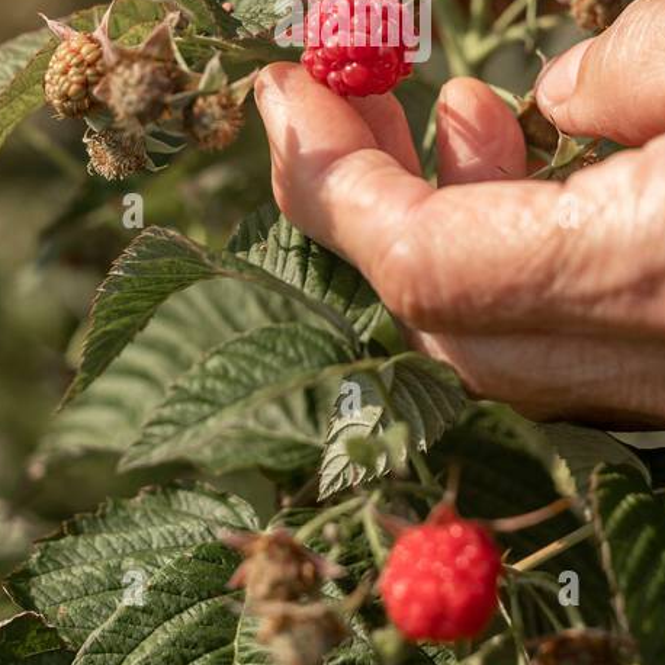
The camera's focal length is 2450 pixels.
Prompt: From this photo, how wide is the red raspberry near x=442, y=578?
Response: 0.7 inches

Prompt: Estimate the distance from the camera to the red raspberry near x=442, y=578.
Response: 14.8 inches

